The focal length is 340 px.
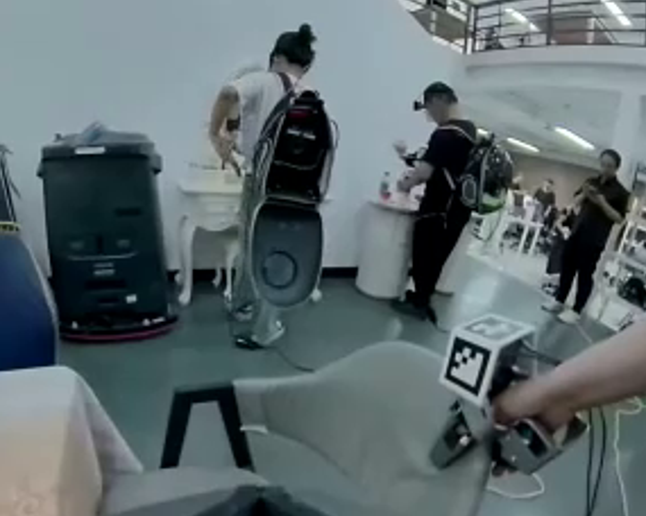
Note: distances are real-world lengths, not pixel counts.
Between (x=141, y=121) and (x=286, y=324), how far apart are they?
5.234 feet

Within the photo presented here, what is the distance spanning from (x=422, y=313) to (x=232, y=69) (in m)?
2.201

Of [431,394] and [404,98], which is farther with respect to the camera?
[404,98]

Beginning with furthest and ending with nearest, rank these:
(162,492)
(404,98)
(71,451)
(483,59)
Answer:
(483,59)
(404,98)
(162,492)
(71,451)

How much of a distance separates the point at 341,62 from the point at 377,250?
1.432 meters

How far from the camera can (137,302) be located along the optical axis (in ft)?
5.259

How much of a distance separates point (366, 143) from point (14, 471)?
2.840 meters

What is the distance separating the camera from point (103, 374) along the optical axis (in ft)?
4.294

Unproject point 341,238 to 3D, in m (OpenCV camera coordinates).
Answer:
(0.149, -0.160, 2.858)

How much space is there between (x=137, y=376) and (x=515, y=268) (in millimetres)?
4816

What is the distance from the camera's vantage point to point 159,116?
2002mm

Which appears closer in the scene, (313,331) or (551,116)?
(313,331)

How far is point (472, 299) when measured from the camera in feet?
10.249

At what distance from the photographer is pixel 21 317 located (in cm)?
62.8

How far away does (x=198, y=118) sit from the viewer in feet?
6.983

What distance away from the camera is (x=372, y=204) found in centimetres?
266.3

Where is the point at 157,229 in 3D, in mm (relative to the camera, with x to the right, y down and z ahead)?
(-843, -169, 1649)

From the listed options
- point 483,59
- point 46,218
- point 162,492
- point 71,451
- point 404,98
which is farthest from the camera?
point 483,59

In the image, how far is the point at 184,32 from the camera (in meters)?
1.938

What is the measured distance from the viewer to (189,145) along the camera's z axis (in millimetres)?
2140

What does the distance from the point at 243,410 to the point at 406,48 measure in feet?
9.941

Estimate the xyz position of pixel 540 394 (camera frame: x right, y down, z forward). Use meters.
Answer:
(0.225, 0.128, 0.309)

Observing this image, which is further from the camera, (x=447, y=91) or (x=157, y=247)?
(x=447, y=91)
